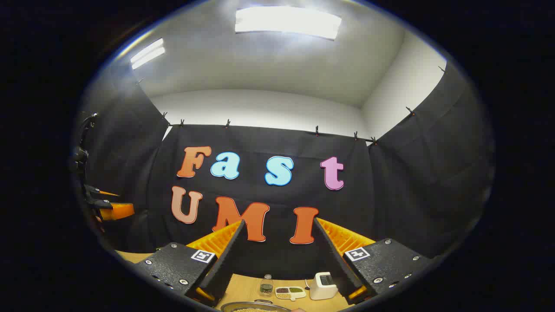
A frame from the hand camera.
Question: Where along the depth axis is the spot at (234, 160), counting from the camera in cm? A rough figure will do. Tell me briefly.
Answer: Roughly 107 centimeters.

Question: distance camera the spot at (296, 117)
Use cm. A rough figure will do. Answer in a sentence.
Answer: I'd say 229 centimeters.

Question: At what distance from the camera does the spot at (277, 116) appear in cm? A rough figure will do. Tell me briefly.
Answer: 223 centimeters from the camera.

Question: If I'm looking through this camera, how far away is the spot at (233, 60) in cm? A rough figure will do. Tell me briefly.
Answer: Maybe 186 centimeters.

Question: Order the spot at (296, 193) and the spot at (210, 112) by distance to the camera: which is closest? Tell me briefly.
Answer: The spot at (296, 193), it seems.

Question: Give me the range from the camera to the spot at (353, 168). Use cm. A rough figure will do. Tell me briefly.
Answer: 108 centimeters.

